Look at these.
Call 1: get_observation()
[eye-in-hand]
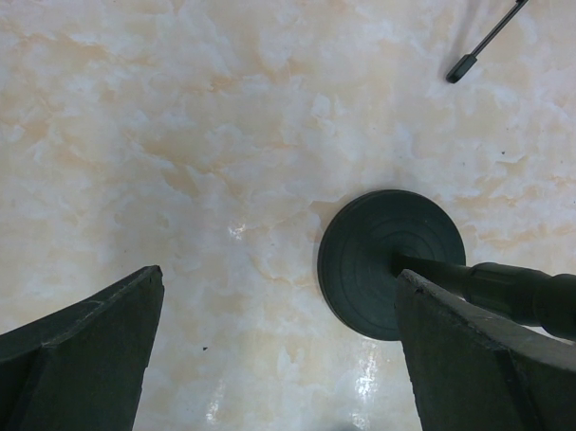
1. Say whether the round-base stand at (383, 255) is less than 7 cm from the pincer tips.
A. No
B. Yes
A
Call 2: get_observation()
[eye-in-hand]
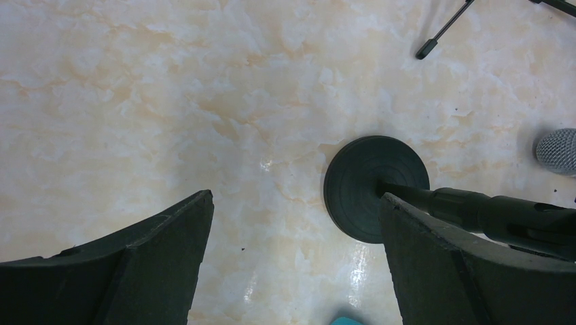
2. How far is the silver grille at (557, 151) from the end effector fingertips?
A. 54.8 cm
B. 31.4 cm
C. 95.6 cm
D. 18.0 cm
B
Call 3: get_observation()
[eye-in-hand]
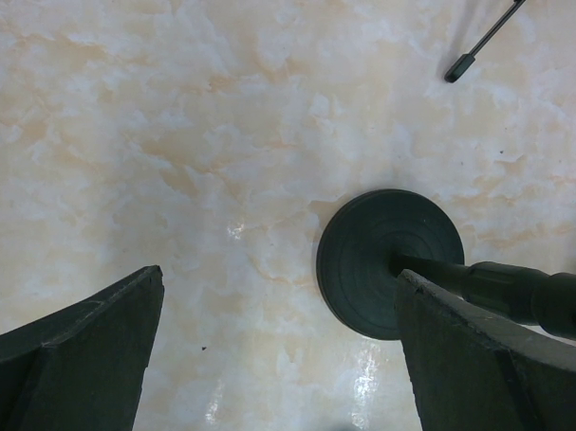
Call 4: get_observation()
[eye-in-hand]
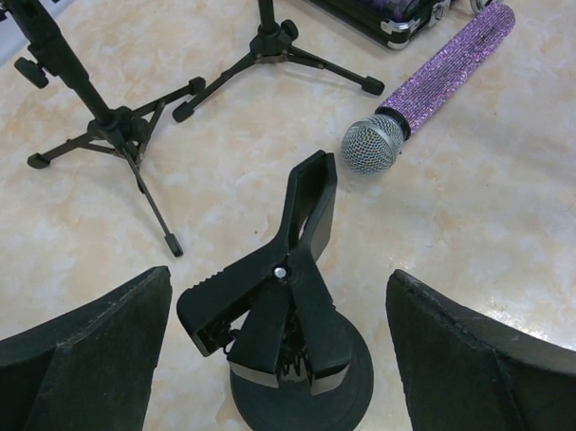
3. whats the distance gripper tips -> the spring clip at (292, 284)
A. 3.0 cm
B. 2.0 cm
A
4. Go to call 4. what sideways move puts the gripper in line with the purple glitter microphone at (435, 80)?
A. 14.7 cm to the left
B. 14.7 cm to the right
B
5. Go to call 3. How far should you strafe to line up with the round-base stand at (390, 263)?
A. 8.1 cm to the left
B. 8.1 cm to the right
B
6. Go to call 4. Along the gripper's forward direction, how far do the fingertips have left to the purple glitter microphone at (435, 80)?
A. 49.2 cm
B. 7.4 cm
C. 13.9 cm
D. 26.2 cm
D
